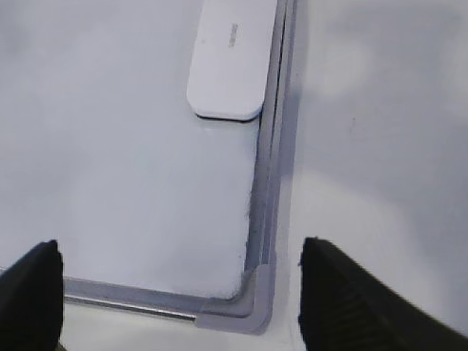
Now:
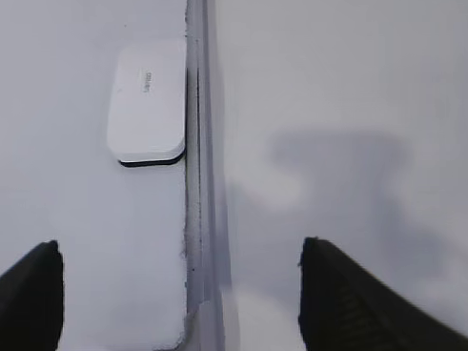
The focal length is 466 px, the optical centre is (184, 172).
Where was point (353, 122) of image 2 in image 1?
[435, 102]
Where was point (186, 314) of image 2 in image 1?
[243, 271]
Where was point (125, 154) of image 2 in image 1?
[202, 110]
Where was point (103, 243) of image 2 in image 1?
[174, 192]
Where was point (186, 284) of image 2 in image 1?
[246, 244]
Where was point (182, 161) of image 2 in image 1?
[257, 121]
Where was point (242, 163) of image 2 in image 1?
[314, 131]
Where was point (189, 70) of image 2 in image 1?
[277, 19]
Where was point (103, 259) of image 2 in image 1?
[173, 208]
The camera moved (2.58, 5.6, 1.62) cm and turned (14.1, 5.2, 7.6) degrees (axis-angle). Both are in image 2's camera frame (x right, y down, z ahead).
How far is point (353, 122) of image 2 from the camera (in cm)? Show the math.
Match in image 1: (435, 102)
Lens distortion: small
With the camera's turn undone = (435, 102) rotated by (-14.1, -5.2, -7.6) degrees = (376, 189)
Parallax in y = 189 - 122 = 67 px
Pixels from centre = 189 - 172 = 17 px
Depth = (focal length * move down - pixels from centre * move ahead) / parallax = (466 * 5.6 - 17 * 1.62) / 67 = (2609.6 - 27.54) / 67 = 2582.06 / 67 = 38.5 cm
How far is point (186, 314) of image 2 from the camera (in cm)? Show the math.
Match in image 1: (243, 271)
Lens distortion: small
With the camera's turn undone = (243, 271) rotated by (-14.1, -5.2, -7.6) degrees = (225, 392)
Parallax in y = 392 - 314 = 78 px
Pixels from centre = 392 - 172 = 220 px
Depth = (focal length * move down - pixels from centre * move ahead) / parallax = (466 * 5.6 - 220 * 1.62) / 78 = (2609.6 - 356.4) / 78 = 2253.2 / 78 = 28.9 cm
